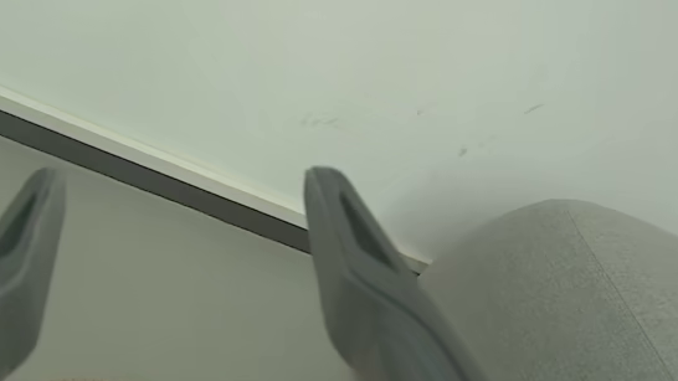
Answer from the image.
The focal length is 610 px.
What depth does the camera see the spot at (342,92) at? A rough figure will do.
29 in.

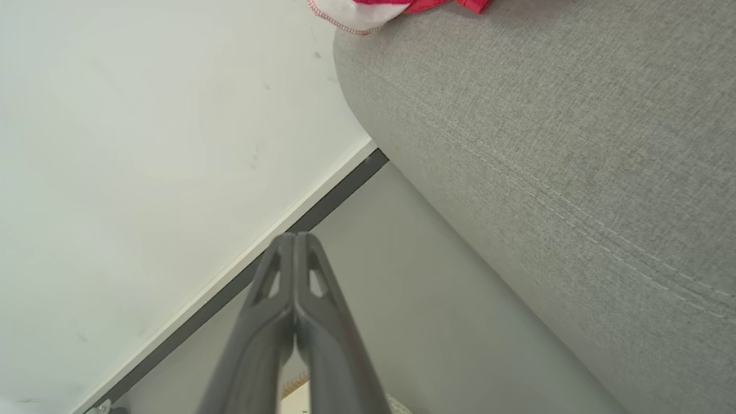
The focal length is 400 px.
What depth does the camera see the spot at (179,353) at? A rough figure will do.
33 in.

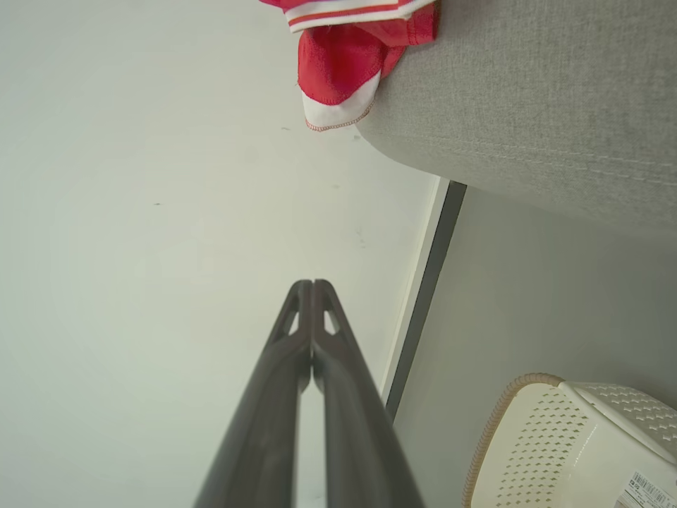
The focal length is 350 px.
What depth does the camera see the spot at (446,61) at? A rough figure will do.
9 in.

